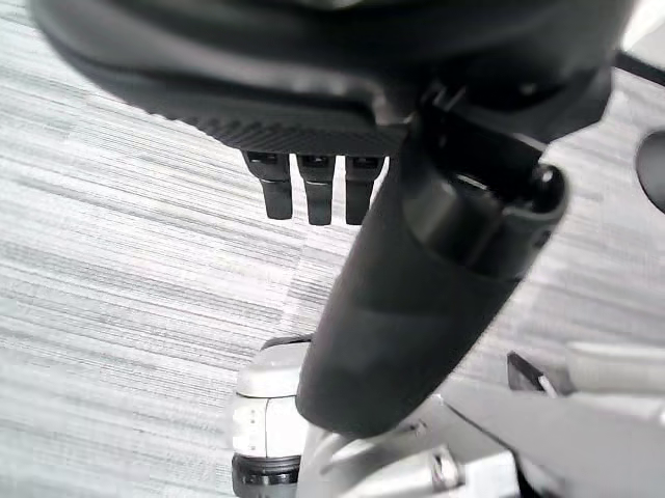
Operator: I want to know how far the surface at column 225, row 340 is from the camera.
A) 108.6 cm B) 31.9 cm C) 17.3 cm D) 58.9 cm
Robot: D
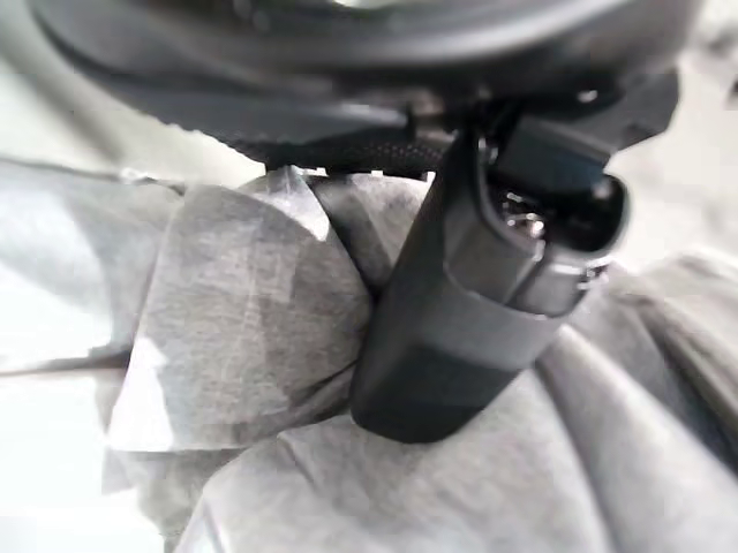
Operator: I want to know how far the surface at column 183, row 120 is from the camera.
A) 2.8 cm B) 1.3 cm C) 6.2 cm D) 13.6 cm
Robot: C
